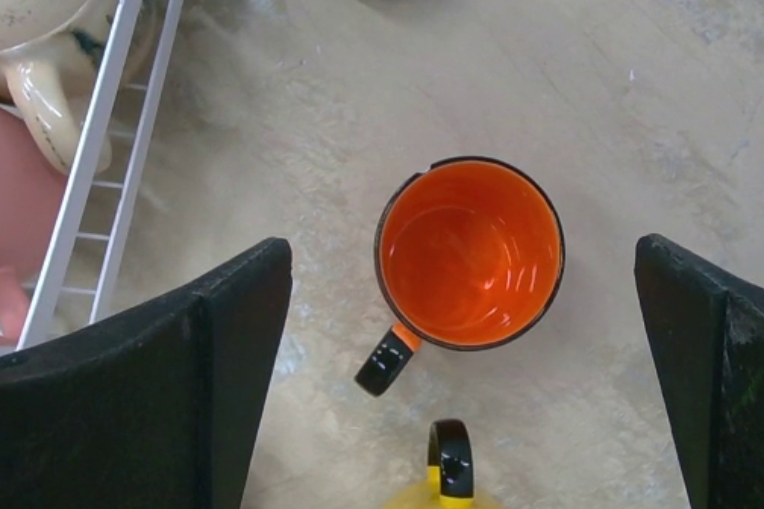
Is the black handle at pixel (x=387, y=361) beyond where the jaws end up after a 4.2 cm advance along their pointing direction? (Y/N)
N
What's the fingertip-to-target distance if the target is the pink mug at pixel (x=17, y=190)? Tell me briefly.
Around 19.0 cm to the pink mug at pixel (x=17, y=190).
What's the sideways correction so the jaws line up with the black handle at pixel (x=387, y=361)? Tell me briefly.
From here, 3.4 cm to the left.
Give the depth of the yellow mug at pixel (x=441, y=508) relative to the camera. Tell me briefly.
25.3 cm or so.
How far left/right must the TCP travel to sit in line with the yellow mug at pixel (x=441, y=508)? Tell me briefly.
Looks like 0.9 cm to the left.
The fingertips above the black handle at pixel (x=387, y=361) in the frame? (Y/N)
Y.
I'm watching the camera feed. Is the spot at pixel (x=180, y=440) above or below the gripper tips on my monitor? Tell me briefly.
In the photo, the spot at pixel (x=180, y=440) is below the gripper tips.
